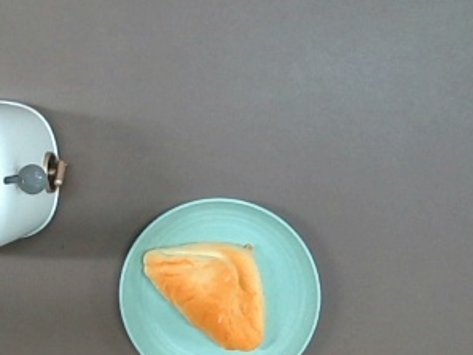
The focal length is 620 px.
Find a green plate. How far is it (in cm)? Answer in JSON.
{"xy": [148, 315], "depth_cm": 63.5}
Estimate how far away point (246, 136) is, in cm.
60.5
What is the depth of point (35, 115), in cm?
59.3
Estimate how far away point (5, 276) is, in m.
0.65
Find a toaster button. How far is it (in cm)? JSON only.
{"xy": [35, 177], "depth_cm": 49.4}
